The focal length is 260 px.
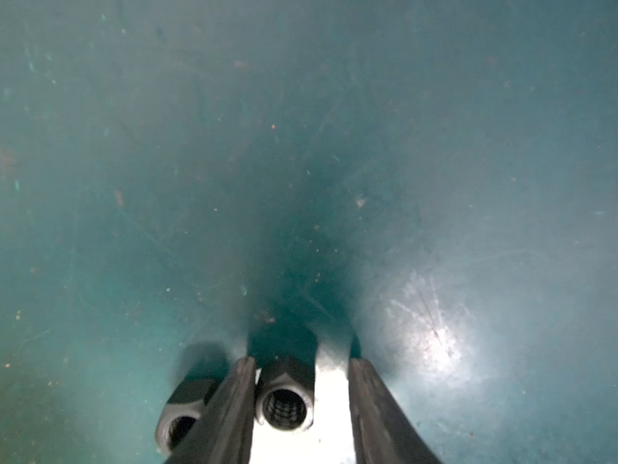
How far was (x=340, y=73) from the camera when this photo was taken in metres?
0.08

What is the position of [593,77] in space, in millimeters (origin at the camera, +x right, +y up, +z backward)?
(87, 44, -85)

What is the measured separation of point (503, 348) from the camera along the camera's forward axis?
9.7cm

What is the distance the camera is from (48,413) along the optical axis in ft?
0.34

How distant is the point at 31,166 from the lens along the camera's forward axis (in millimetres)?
89

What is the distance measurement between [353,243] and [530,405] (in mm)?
84

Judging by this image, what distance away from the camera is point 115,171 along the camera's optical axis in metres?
0.09

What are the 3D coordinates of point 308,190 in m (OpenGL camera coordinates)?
(-0.001, 0.013, -0.090)

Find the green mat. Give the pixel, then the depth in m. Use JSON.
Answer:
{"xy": [279, 160], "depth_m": 0.088}

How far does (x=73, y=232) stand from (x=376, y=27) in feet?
0.41

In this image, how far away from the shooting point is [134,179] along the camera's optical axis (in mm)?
89

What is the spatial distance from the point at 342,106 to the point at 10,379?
166mm

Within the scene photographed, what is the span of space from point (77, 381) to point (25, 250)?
0.173 feet

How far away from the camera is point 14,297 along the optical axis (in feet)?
0.31

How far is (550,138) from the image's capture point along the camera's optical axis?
0.09 meters

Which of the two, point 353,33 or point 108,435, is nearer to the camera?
point 353,33
